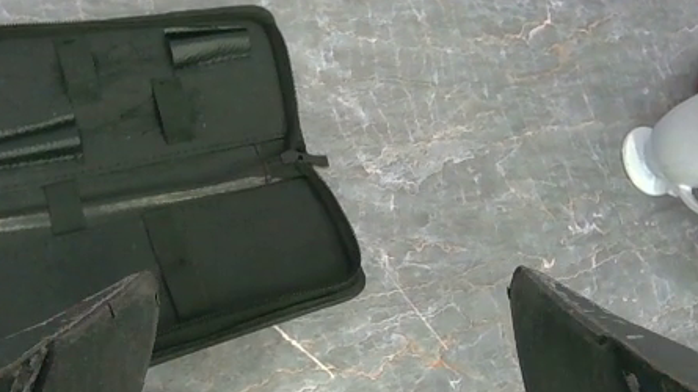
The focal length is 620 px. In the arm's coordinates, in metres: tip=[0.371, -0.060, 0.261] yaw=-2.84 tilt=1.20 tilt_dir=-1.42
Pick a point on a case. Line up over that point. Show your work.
Case: at (96, 152)
Where the gripper would land: (196, 345)
Error right in the image ≈ -0.062 m
Error up in the image ≈ 0.113 m
Image right, in the arm's axes = (cos(yaw), sin(yaw)) = (cos(-2.84), sin(-2.84)) = (-0.955, -0.297)
Image up, in the arm's axes = (-sin(yaw), cos(yaw)) = (0.297, -0.955)
Move = error right * image right + error up * image up = -0.062 * (-0.955, -0.297) + 0.113 * (0.297, -0.955) = (0.093, -0.090) m
Target = tip + move = (0.371, -0.060) + (0.093, -0.090) = (0.464, -0.150) m
Distance to move = sqrt(0.093^2 + (-0.090)^2) = 0.129 m
Lined up already (within 0.02 m)? 0.129 >= 0.02, so no
